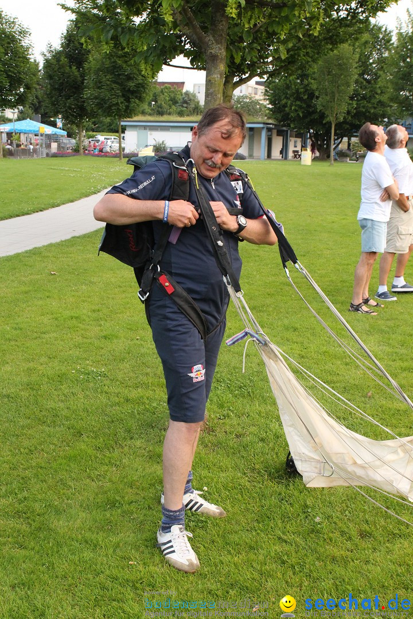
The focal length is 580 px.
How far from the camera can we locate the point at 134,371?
16.7ft

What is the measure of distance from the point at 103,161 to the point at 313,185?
19263 millimetres

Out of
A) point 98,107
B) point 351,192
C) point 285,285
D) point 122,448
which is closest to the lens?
point 122,448

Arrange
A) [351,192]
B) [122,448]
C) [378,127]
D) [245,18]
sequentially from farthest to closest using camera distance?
[351,192], [378,127], [245,18], [122,448]

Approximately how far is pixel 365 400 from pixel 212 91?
9.68 ft

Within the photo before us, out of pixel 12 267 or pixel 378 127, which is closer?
pixel 378 127

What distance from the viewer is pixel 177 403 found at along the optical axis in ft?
8.99

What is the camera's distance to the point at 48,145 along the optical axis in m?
50.8

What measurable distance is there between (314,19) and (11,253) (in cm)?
641

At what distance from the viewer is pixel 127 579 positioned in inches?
107

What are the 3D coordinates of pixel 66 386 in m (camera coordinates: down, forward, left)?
(0.63, 4.74, 1.15)

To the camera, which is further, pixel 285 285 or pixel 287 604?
pixel 285 285

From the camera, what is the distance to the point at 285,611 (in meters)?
2.53

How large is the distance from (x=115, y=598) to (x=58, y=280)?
20.3ft

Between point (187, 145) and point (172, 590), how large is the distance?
2.11 meters

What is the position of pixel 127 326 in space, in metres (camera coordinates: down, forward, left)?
(0.19, 6.32, 0.87)

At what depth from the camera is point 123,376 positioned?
4.95m

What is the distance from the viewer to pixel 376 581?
2.70 meters

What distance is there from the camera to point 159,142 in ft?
179

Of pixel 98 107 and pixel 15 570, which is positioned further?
pixel 98 107

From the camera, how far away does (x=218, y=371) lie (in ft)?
16.6

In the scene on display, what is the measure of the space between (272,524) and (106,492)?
976 millimetres

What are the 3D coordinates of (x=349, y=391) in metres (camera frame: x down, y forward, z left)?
(0.67, 4.74, -1.18)
